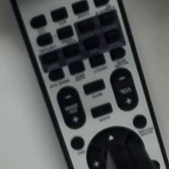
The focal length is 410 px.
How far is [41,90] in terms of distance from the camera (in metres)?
0.200

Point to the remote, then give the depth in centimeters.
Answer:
[88,75], 20.0 centimeters

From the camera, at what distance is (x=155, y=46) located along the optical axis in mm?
223

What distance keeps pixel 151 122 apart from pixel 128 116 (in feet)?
0.041

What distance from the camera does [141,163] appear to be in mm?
149

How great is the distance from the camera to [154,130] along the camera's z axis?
210 mm

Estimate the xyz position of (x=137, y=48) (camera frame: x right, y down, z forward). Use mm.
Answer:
(28, -18, 221)

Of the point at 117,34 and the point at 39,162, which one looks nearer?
the point at 117,34

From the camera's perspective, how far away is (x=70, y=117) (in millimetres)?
203

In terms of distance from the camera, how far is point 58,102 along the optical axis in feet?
0.658

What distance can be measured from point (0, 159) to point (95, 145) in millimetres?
52

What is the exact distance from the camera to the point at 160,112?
0.744 ft

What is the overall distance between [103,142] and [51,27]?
2.45 inches

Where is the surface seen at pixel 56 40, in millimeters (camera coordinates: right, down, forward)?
(-14, -20, 195)

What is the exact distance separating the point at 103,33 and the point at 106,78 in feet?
0.069

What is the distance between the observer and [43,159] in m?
0.220

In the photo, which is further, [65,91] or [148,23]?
[148,23]
